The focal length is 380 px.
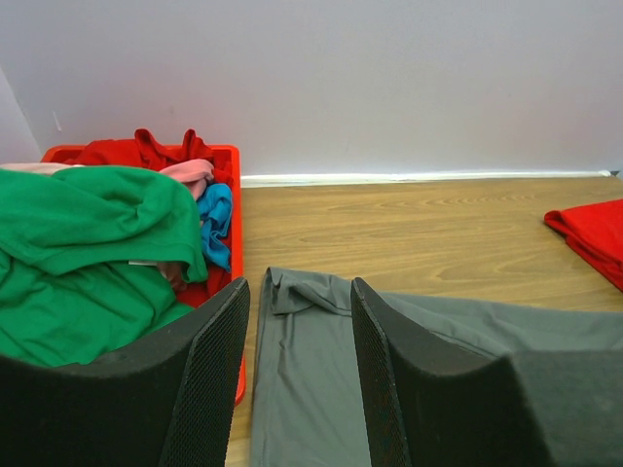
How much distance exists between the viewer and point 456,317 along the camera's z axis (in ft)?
1.731

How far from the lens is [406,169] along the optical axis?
77.2 centimetres

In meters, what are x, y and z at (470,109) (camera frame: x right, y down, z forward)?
(0.289, -0.237, 0.698)

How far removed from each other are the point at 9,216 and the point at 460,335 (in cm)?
52.5

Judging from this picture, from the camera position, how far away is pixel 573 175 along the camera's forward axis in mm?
842

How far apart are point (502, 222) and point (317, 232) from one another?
346 millimetres

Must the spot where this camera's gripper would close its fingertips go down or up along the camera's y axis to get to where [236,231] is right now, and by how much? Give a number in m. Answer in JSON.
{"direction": "up", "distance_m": 0.028}

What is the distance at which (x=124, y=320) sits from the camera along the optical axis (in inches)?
16.27

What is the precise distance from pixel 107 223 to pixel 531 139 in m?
0.785

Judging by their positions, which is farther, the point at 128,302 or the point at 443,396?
the point at 128,302

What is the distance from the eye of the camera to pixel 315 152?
707 mm

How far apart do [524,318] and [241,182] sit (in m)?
0.511

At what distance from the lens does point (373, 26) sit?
0.565 metres

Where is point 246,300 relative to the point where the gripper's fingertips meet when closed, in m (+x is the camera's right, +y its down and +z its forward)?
(-0.019, 0.005, -0.006)

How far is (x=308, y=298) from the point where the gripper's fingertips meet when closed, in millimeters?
363

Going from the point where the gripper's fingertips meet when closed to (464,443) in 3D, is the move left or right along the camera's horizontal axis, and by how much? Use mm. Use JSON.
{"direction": "right", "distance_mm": 25}

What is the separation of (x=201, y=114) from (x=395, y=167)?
0.380 m

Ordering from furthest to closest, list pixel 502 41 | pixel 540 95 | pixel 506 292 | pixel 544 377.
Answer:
1. pixel 540 95
2. pixel 502 41
3. pixel 506 292
4. pixel 544 377

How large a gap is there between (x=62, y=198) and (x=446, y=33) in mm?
577

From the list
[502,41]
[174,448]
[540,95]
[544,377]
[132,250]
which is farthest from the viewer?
[540,95]

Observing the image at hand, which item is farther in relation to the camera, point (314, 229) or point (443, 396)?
point (314, 229)

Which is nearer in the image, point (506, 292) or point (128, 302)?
point (128, 302)

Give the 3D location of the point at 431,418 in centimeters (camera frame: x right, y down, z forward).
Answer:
(1.6, 2.5, 5.3)

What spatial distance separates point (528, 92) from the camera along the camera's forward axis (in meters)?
0.694

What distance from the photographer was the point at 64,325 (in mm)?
374

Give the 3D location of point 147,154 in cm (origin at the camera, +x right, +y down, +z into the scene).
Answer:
(-22.6, -11.4, 51.5)

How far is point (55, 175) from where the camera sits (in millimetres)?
374
